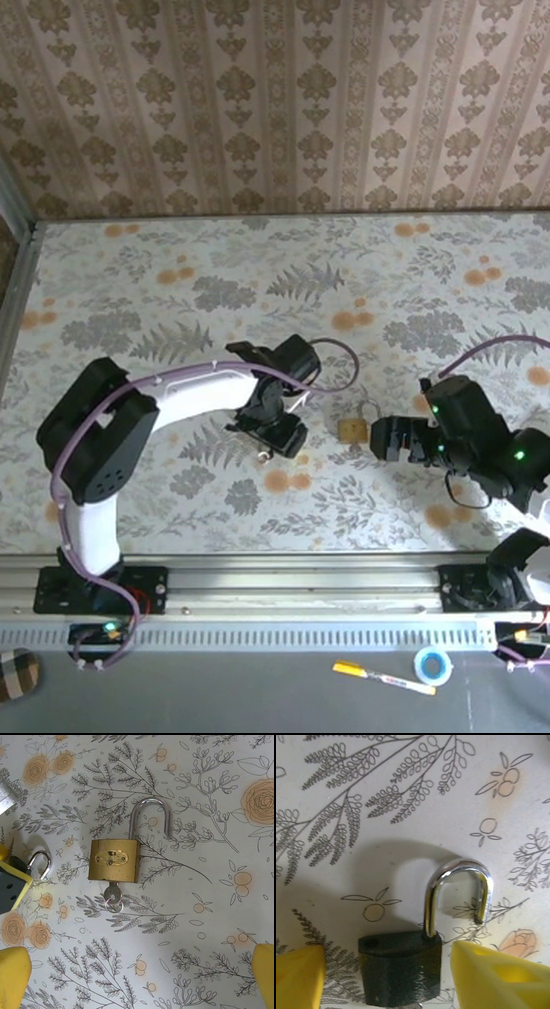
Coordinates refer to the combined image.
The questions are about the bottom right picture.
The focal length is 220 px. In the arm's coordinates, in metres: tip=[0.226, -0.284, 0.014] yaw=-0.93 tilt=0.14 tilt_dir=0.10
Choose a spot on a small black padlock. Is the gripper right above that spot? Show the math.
Small black padlock: pixel (400, 966)
Where the gripper would land: (389, 953)
Error right in the image ≈ 0.003 m
Error up in the image ≈ 0.004 m
Image right, in the arm's axes = (cos(yaw), sin(yaw)) = (cos(-0.93), sin(-0.93)) = (0.598, -0.802)
Image up, in the arm's axes = (-sin(yaw), cos(yaw)) = (0.802, 0.598)
Move = error right × image right + error up × image up = 0.003 × (0.598, -0.802) + 0.004 × (0.802, 0.598) = (0.005, 0.000) m
Goal = tip + move = (0.226, -0.284) + (0.005, 0.000) = (0.231, -0.284) m
Length of the move = √(0.005² + 0.000²) = 0.005 m
Lined up (within 0.02 m)? 0.005 < 0.02, so yes
